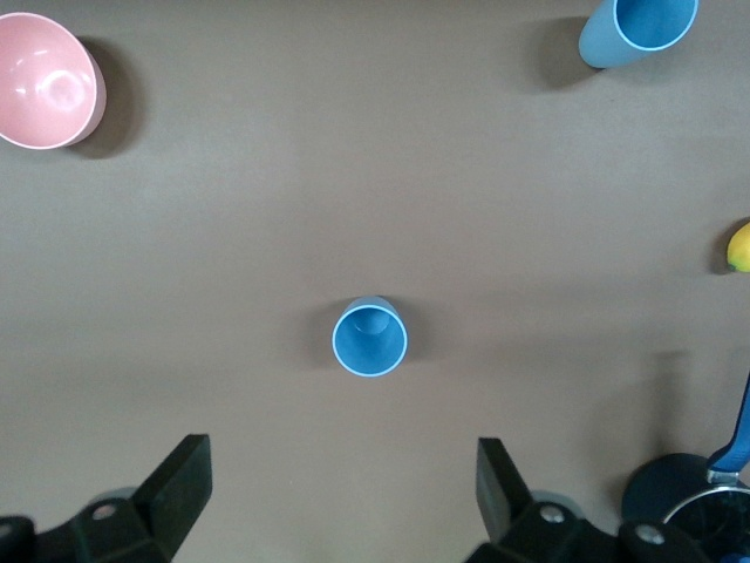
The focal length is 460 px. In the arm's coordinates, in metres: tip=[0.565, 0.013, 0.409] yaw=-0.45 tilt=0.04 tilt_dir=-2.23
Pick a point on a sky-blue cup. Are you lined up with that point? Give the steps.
Sky-blue cup: pixel (370, 340)
Going straight down, the gripper lands at: (368, 280)
Error right in the image ≈ 0.002 m
Error up in the image ≈ -0.072 m
Image right, in the arm's axes = (cos(yaw), sin(yaw)) = (cos(-0.45), sin(-0.45)) = (0.900, -0.435)
Image up, in the arm's axes = (-sin(yaw), cos(yaw)) = (0.435, 0.900)
Move = error right × image right + error up × image up = 0.002 × (0.900, -0.435) + (-0.072) × (0.435, 0.900) = (-0.030, -0.066) m
New position = tip + move = (0.565, 0.013) + (-0.030, -0.066) = (0.535, -0.053) m
Length of the move = √((-0.030)² + (-0.066)²) = 0.072 m
Lined up (within 0.02 m)? 0.072 ≥ 0.02, so no
